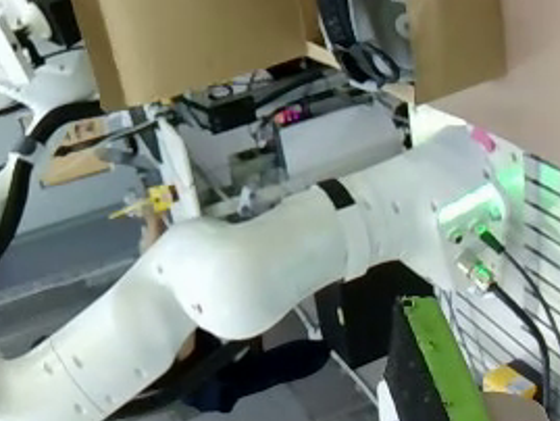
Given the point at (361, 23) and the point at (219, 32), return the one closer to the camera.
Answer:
The point at (361, 23).
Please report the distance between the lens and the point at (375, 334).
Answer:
Around 100.1 in.
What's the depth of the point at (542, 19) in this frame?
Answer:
Around 19.9 in.
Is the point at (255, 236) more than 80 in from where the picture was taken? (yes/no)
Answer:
No.
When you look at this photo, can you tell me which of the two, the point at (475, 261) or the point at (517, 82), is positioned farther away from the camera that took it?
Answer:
The point at (475, 261).
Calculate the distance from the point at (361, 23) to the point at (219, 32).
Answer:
Around 6.9 in.
